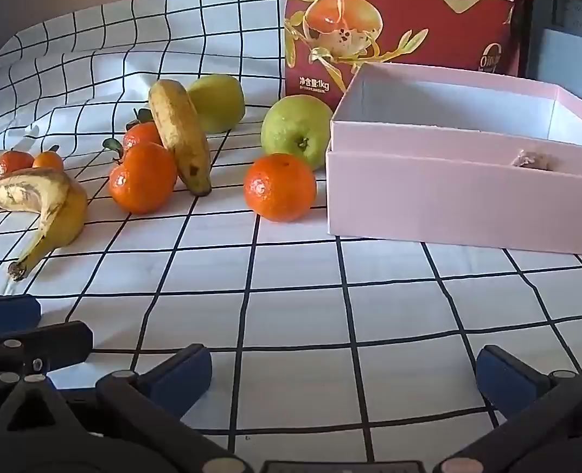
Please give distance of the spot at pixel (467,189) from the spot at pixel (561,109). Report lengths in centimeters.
20.3 centimeters
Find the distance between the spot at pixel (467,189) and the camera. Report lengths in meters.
0.191 meters
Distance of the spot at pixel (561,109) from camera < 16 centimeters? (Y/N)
N
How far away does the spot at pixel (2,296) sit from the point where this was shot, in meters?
0.162 meters
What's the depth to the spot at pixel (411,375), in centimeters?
14.5 centimeters
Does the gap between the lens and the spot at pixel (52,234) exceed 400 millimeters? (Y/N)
N
